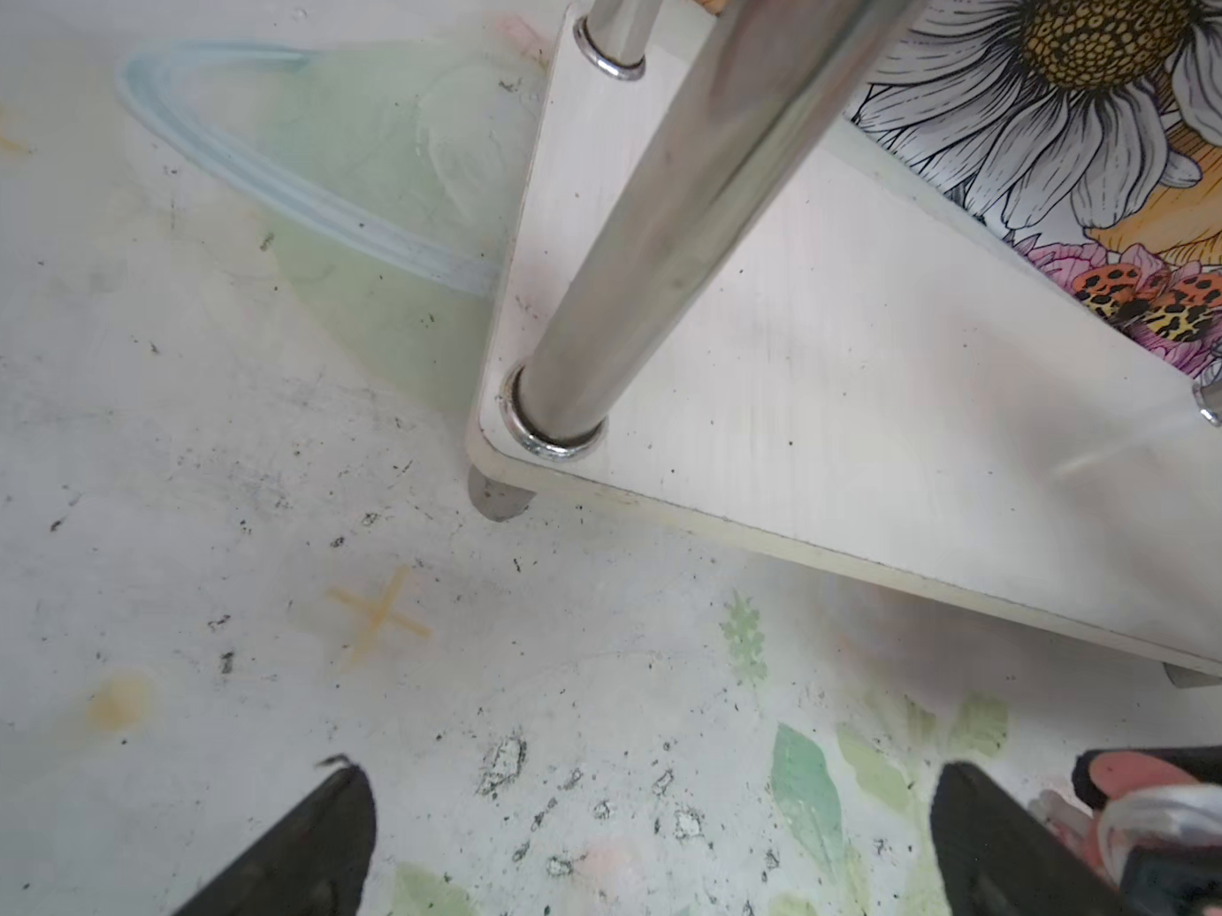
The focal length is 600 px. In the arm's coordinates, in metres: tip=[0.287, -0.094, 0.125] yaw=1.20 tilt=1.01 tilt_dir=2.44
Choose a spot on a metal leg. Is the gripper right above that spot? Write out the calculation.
Metal leg: pixel (818, 13)
Spot straight below the gripper: (481, 797)
Gap right in the image ≈ -0.013 m (as if seen from straight overhead; perspective puts the point's pixel right of the landing spot)
Gap up in the image ≈ 0.082 m
Image right, in the arm's axes = (cos(yaw), sin(yaw)) = (cos(1.20), sin(1.20)) = (0.362, 0.932)
Image up, in the arm's axes = (-sin(yaw), cos(yaw)) = (-0.932, 0.362)
Move = gap right * image right + gap up * image up = -0.013 * (0.362, 0.932) + 0.082 * (-0.932, 0.362) = (-0.081, 0.018) m
New position = tip + move = (0.287, -0.094) + (-0.081, 0.018) = (0.206, -0.076) m
Length of the move = sqrt((-0.081)^2 + 0.018^2) = 0.083 m
Lined up (within 0.02 m)? 0.083 >= 0.02, so no
